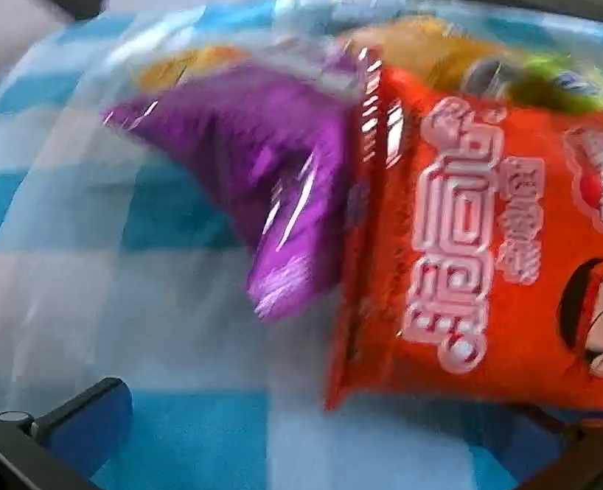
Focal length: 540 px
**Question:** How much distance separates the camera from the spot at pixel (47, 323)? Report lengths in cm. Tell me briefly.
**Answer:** 17.5 cm from the camera.

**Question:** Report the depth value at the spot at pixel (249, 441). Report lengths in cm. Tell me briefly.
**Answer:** I'd estimate 15.1 cm.

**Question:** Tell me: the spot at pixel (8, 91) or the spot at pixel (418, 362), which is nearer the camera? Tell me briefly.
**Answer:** Closer: the spot at pixel (418, 362)

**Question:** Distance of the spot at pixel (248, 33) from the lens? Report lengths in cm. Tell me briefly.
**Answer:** The depth is 35.6 cm.

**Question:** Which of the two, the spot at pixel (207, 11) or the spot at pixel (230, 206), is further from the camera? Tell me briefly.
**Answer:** The more distant is the spot at pixel (207, 11).

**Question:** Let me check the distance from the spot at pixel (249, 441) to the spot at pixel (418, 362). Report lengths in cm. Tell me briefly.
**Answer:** I'd say 5.9 cm.

